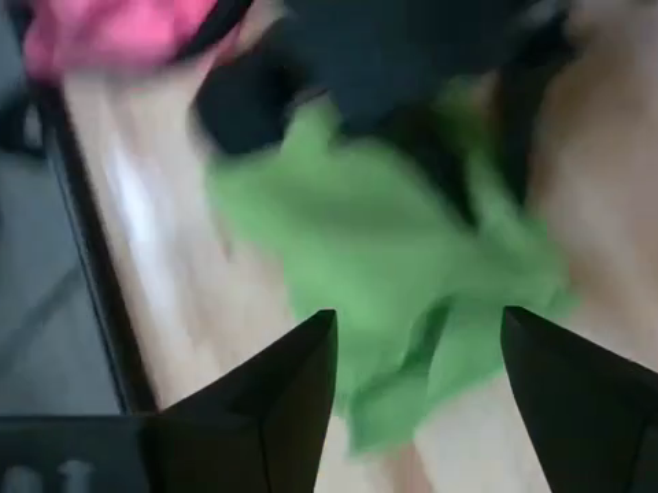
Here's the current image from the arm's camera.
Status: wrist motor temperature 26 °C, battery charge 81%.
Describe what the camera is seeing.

The view is a blurry look down at a pale, wood-like surface with crumpled cloth-like items on it, including green, black or dark, and pink ones. Two dark gripper fingers reach in from the bottom of the frame. A black edge runs down the left side, with a grey area beyond it.

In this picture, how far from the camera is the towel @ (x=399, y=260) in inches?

9.0

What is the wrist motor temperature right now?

The wrist motor is at 26 °C.

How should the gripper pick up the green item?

Pinch a raised fold of it between the fingers and lift slowly so it doesn't drag the dark item along.

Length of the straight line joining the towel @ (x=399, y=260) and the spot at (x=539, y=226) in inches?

2.8

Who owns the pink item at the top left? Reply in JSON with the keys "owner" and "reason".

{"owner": null, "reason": "The photo does not show who owns it."}

